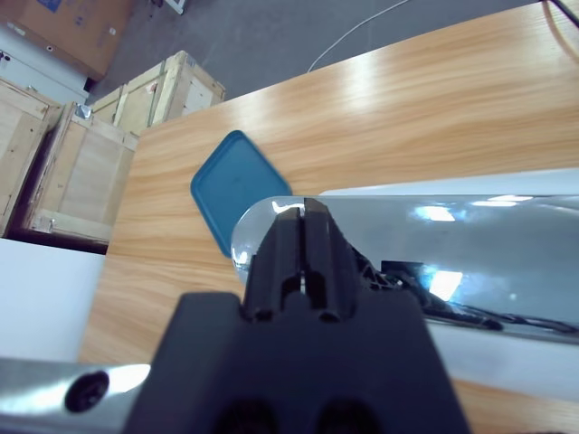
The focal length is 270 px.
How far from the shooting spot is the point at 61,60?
325.2cm

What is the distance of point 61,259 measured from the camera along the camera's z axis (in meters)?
0.686

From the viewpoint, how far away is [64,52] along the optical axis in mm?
3078

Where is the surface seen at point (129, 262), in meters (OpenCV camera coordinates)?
(-0.400, 0.079, 0.640)

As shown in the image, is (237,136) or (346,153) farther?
(237,136)

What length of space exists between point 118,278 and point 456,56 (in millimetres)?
790

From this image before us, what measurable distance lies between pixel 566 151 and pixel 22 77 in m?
4.737

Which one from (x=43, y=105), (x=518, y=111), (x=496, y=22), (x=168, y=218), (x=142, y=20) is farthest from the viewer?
(x=142, y=20)

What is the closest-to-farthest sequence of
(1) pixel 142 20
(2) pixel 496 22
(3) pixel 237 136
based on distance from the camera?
(2) pixel 496 22
(3) pixel 237 136
(1) pixel 142 20

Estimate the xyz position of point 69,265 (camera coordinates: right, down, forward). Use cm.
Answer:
(-59.8, 9.4, 69.7)

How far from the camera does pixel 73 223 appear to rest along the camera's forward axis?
2.831ft

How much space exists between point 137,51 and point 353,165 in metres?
3.922

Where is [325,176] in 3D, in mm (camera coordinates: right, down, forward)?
(44, -82, 416)

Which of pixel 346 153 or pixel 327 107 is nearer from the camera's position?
pixel 346 153

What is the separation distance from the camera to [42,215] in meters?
0.801

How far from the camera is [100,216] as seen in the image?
3.047ft

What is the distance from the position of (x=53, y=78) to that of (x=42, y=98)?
11.918 feet

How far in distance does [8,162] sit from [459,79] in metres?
1.076

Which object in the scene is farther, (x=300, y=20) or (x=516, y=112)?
(x=300, y=20)

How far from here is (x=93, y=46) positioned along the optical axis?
3.324 metres

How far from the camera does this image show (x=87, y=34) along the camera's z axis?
324.1 cm

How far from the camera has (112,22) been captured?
11.393 feet

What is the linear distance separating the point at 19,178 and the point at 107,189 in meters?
0.242
